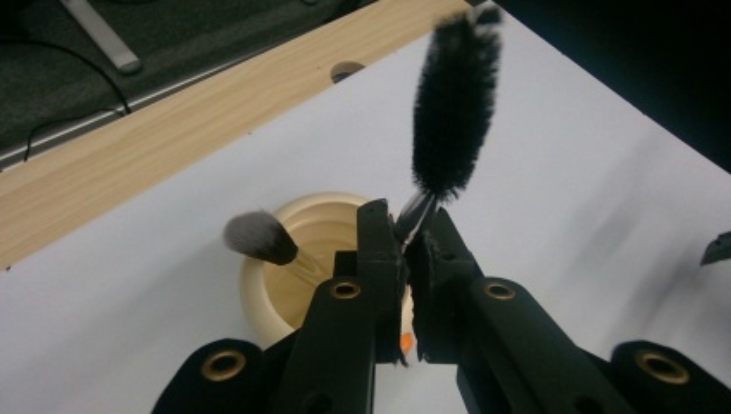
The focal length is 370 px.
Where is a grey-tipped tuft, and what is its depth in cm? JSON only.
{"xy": [259, 237], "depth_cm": 17.2}
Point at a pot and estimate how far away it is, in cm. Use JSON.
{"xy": [278, 299], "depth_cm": 19.0}
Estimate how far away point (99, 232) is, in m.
0.279
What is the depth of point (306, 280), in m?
0.203
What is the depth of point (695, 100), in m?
0.492
